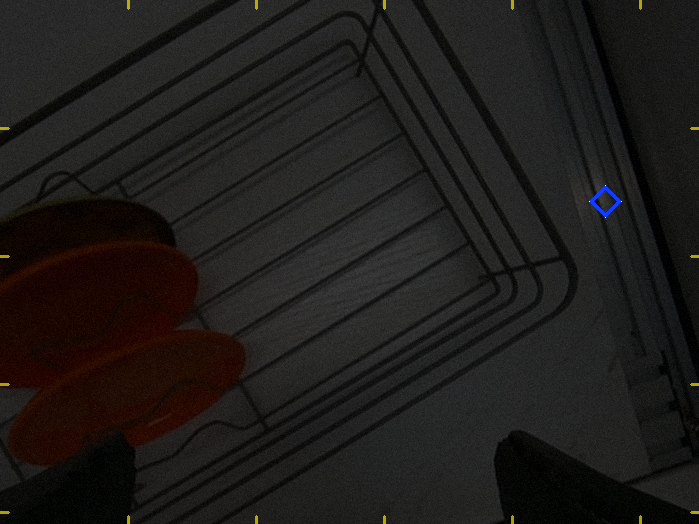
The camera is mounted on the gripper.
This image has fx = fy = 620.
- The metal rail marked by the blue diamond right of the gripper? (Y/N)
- Y
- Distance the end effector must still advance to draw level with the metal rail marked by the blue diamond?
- Estimated 31.1 centimetres.
